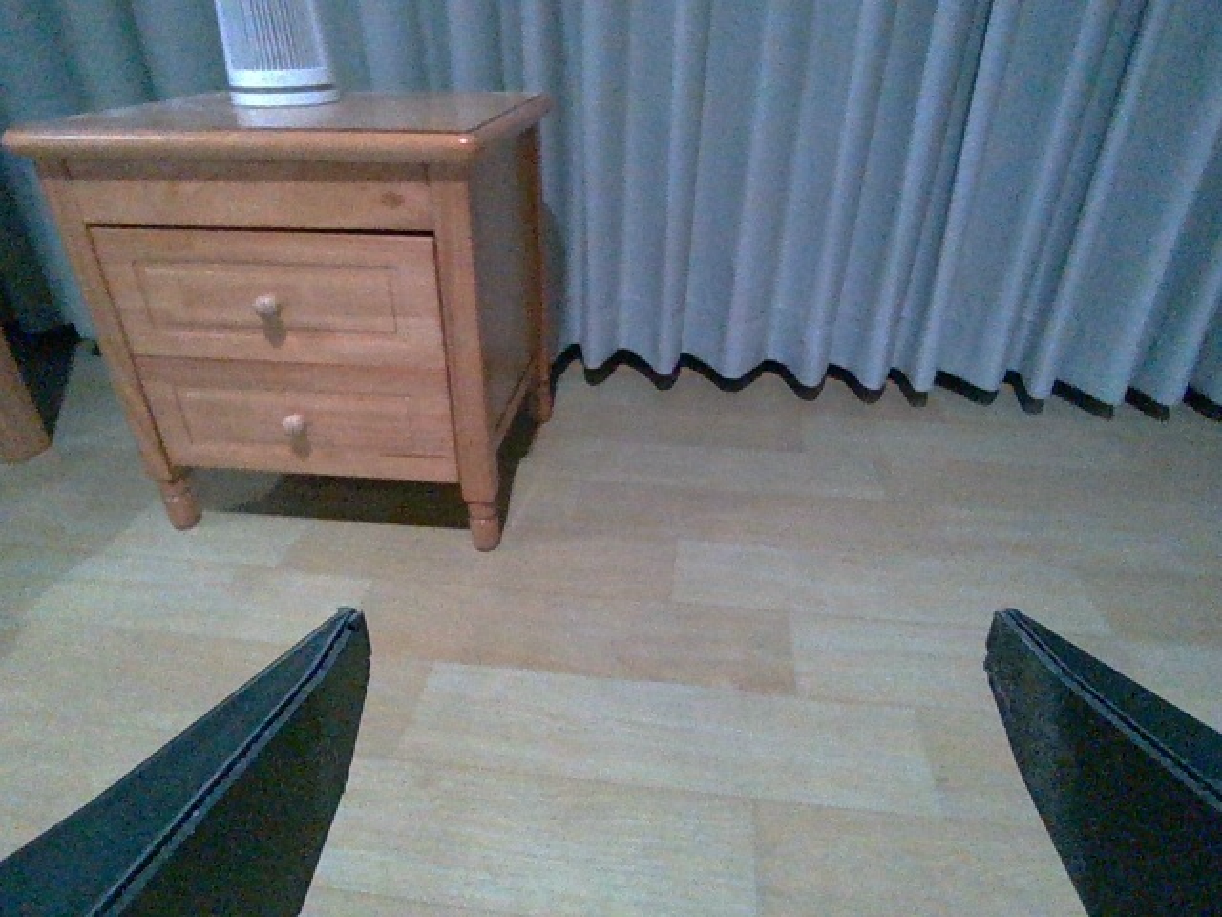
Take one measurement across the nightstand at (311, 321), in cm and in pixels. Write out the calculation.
True size ≈ 53.9 cm
Edges: (96, 321), (545, 321)
Size in the image = 545 - 96 = 449 px
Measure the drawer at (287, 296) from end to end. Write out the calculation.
True size ≈ 35.6 cm
Edges: (109, 291), (438, 301)
Size in the image = √((438 - 109)² + (301 - 291)²) = 329 px
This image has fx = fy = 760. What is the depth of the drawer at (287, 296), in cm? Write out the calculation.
Distance = focal length · true size / size in the image = 760 · 35.6 / 329 = 82.2 cm
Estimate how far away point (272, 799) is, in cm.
7.7
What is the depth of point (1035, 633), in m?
0.093
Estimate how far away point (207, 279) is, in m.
0.789
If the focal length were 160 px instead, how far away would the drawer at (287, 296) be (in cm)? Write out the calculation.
Distance = focal length · true size / size in the image = 160 · 35.6 / 329 = 17.3 cm
